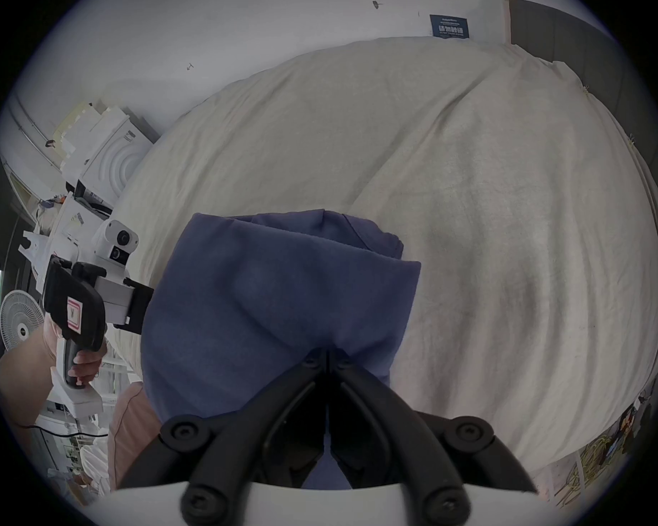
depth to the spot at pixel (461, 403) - 8.1 centimetres.
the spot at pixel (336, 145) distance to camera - 18.3 centimetres.
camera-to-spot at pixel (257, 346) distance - 11.6 centimetres.
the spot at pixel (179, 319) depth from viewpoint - 12.5 centimetres.
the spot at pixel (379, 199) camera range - 14.5 centimetres.
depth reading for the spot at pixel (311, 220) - 14.3 centimetres.
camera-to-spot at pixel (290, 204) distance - 17.2 centimetres.
